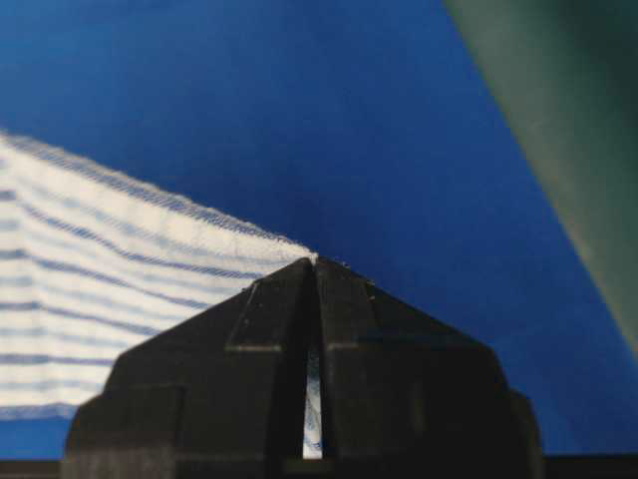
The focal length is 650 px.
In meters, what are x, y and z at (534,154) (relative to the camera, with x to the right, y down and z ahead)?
(0.128, -0.055, 0.378)

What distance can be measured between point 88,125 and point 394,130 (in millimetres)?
177

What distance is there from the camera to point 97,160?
36.1 cm

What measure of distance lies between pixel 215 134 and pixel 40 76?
4.44 inches

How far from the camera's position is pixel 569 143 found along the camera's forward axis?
14.78 inches

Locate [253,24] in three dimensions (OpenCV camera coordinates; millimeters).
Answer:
(-39, -142, 411)

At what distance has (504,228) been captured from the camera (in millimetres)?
357

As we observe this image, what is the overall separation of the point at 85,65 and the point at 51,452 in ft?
0.739

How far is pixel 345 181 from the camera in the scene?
0.364 meters

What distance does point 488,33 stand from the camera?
1.345 ft

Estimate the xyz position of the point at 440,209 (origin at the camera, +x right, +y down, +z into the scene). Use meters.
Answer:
(0.069, -0.022, 0.360)

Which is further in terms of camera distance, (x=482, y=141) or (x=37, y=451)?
(x=482, y=141)

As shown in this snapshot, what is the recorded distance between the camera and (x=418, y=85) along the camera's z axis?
0.397 metres

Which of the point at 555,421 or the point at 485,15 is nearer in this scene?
the point at 555,421

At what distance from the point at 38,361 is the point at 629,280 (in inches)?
11.98

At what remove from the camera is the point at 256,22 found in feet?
1.353

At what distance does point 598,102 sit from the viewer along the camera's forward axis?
1.245ft

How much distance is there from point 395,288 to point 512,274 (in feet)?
0.212

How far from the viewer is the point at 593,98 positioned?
0.380 meters

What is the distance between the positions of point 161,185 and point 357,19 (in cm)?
17.0
